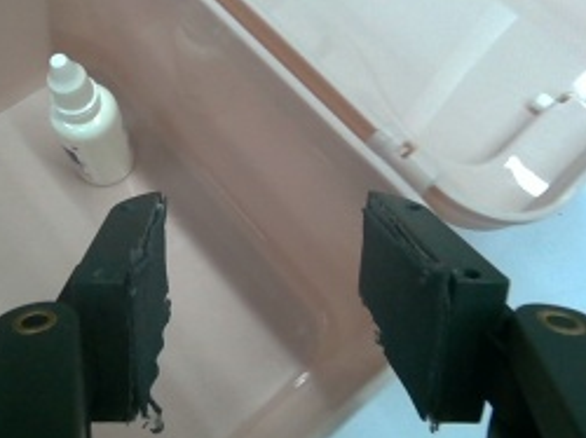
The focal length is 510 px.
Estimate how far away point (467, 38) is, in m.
0.196
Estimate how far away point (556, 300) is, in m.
0.248
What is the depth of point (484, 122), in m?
0.177
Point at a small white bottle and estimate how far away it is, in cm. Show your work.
Location: (85, 120)
Endpoints: (54, 129), (116, 108)
Apparent size = √((116 - 54)² + (129 - 108)²) = 65 px
Actual size ≈ 2.8 cm
Distance from the camera = focal length · actual size / apparent size = 510 · 2.8 / 65 = 22.0 cm
